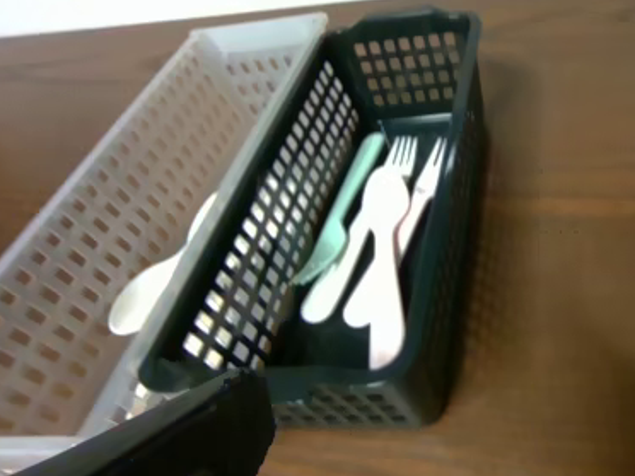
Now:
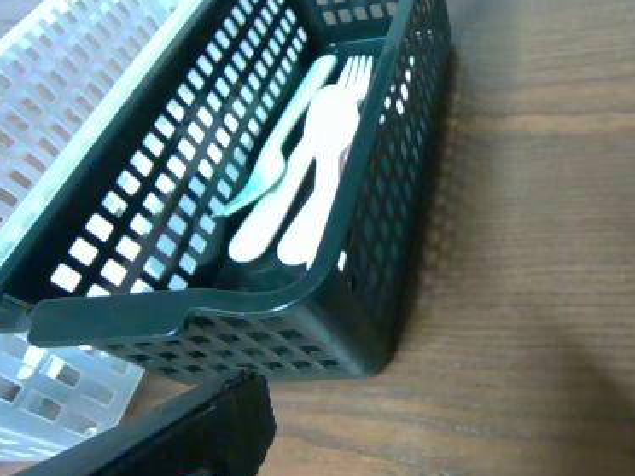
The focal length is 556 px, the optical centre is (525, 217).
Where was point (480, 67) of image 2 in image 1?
[511, 149]
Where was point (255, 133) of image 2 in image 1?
[319, 208]
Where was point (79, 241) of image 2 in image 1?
[201, 313]
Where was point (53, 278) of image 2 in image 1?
[185, 345]
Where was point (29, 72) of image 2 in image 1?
[132, 152]
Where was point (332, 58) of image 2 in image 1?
[380, 136]
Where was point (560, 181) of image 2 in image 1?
[582, 260]
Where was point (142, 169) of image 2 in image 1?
[242, 250]
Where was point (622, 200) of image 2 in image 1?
[634, 279]
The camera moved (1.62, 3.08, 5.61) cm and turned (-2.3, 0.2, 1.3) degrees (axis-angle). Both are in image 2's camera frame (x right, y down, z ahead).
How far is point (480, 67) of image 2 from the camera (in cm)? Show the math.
Match in image 1: (511, 149)
Lens distortion: small
Corrected for the turn = (511, 149) rotated by (2.3, -0.2, -1.3) degrees = (507, 127)
Parallax in y = 127 − 67 = 60 px
Pixels from centre = 127 − 217 = -90 px
Depth = (focal length × move down − pixels from centre × move ahead) ÷ parallax = (556 × 3.08 − (-90) × 5.61) ÷ 60 = (1712.48 − (-504.9)) ÷ 60 = 2217.38 ÷ 60 = 37.0 cm
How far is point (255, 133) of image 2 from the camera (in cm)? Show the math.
Match in image 1: (319, 208)
Lens distortion: small
Corrected for the turn = (319, 208) rotated by (2.3, -0.2, -1.3) degrees = (316, 190)
Parallax in x = 316 − 255 = 61 px
Pixels from centre = 316 − 525 = -209 px
Depth = (focal length × move right − pixels from centre × move ahead) ÷ parallax = (556 × 1.62 − (-209) × 5.61) ÷ 61 = (900.72 − (-1172.49)) ÷ 61 = 2073.21 ÷ 61 = 34.0 cm
